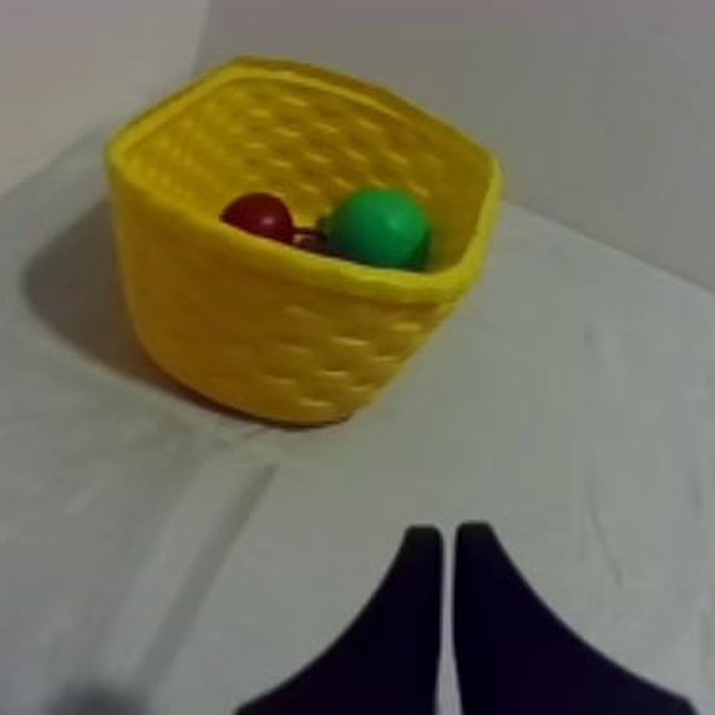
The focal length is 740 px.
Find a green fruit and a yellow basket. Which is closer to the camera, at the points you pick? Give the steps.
Green fruit: at (375, 225), depth ≈ 42.4 cm
Yellow basket: at (278, 326), depth ≈ 30.4 cm
Depths: 30.4 < 42.4
Answer: yellow basket
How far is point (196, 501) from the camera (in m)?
0.316
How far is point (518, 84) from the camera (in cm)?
60.5
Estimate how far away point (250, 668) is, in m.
0.264
